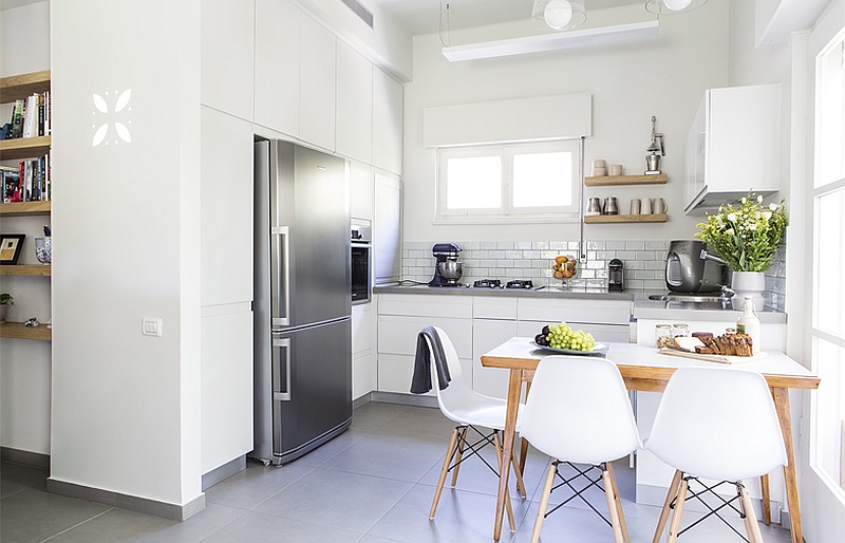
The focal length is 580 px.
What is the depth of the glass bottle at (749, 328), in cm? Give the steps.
Edges: (753, 300), (753, 353)
Real size ≈ 24.1 cm
Apparent size = 353 − 300 = 53 px
Distance from the camera = focal length × real size ÷ apparent size = 580 × 24.1 ÷ 53 = 263.7 cm
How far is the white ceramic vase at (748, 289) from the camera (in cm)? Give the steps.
Edges: (757, 271), (757, 311)
Real size ≈ 20.1 cm
Apparent size = 311 − 271 = 40 px
Distance from the camera = focal length × real size ÷ apparent size = 580 × 20.1 ÷ 40 = 291.4 cm
